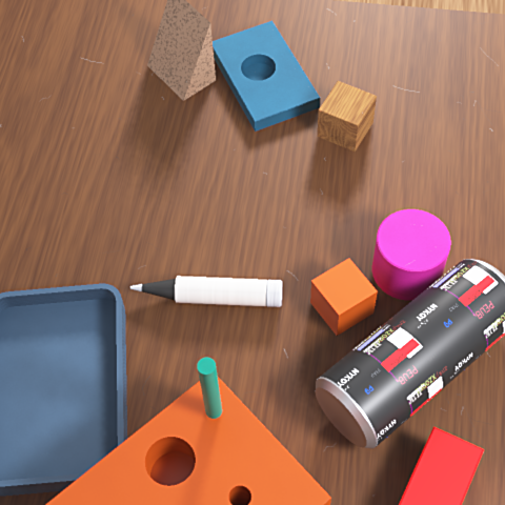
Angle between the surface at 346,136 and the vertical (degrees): 0
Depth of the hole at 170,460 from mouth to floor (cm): 2.5
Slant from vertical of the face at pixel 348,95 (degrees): 90
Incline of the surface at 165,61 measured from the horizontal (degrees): 63
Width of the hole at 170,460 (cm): 2.9
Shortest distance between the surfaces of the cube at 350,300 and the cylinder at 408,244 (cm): 1.5
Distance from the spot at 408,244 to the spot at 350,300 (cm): 5.3
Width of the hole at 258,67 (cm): 2.7
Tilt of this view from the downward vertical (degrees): 31
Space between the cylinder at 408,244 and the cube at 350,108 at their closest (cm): 8.2
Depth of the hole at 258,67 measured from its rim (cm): 1.0
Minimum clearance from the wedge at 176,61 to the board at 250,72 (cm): 0.7
